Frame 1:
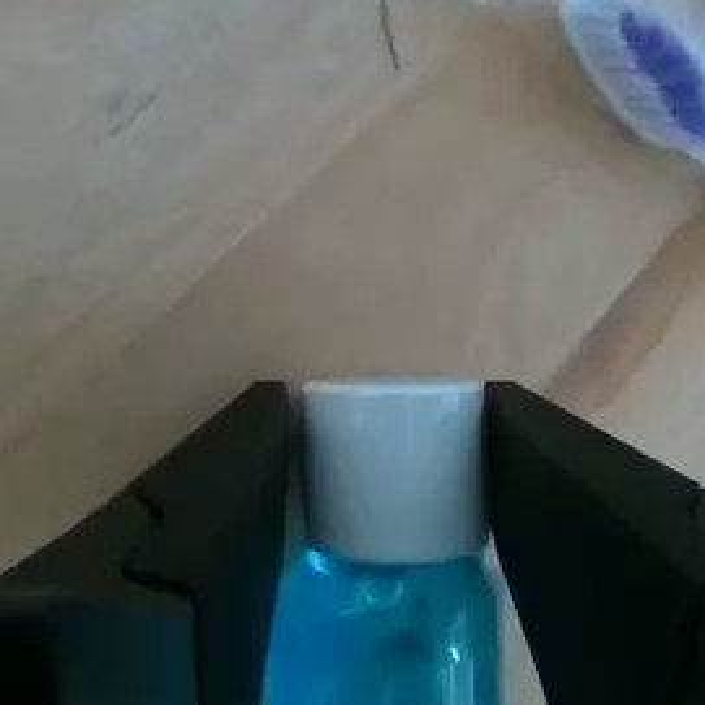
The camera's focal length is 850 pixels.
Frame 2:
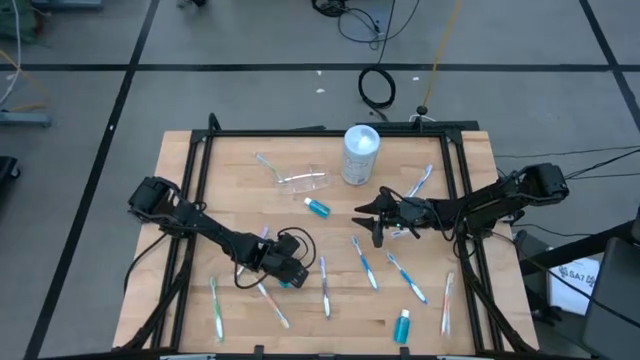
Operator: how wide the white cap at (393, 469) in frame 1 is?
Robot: 1.9 centimetres
